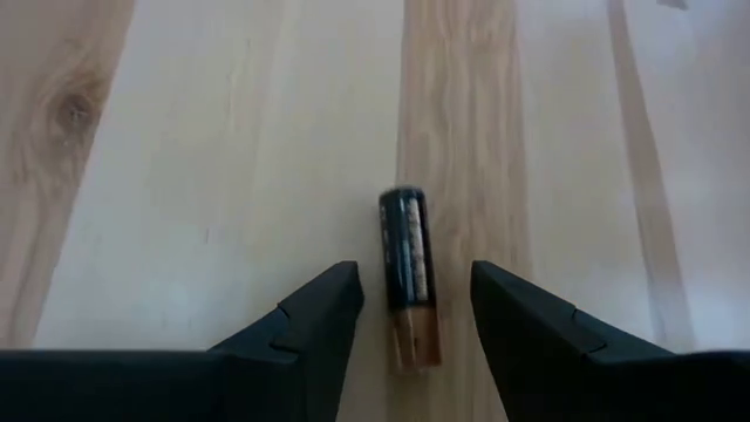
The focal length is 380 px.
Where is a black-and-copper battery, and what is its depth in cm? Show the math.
Position in the image: (409, 281)
Edges: (399, 188), (420, 368)
Size in the image = √((420 − 399)² + (368 − 188)²) = 181 px
Actual size ≈ 4.7 cm
Distance from the camera = focal length × actual size / size in the image = 380 × 4.7 / 181 = 9.9 cm
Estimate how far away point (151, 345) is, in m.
0.09
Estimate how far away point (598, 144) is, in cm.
13.3
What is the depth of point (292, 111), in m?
0.11
